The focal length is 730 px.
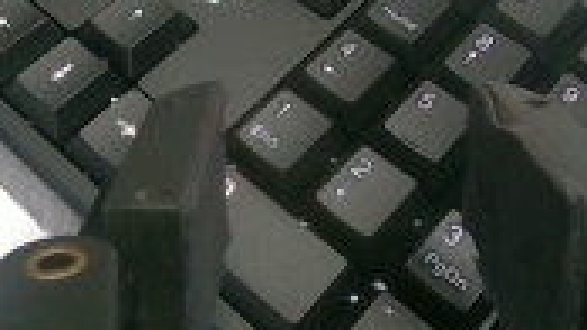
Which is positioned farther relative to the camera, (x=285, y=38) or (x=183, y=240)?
(x=285, y=38)

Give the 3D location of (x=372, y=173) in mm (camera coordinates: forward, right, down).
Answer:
(129, 14, 1)

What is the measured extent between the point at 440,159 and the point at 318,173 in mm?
22

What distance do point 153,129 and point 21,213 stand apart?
0.232 feet

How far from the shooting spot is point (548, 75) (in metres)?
0.14

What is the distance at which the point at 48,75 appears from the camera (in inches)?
5.51

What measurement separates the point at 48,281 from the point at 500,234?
0.05m

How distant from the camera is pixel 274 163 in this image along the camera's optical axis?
13.1 cm

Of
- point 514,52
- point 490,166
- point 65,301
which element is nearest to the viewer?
point 65,301

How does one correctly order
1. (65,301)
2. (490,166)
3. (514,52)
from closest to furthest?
1. (65,301)
2. (490,166)
3. (514,52)

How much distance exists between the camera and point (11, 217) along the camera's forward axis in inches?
5.81

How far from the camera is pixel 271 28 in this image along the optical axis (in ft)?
0.49

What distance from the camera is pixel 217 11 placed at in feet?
0.50

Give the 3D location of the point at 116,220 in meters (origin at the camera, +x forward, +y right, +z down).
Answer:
(0.073, -0.018, 0.005)

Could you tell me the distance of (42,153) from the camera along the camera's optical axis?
0.450 ft

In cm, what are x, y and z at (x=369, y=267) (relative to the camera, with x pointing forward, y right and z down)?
(12.5, 1.3, 1.7)

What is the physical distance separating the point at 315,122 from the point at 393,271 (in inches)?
1.19

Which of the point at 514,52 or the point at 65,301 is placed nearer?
the point at 65,301

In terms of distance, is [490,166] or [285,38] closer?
[490,166]

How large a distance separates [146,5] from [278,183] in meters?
0.05

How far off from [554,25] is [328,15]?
0.04m

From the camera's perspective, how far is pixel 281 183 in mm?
130

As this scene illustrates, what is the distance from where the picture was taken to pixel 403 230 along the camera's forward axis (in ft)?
0.42
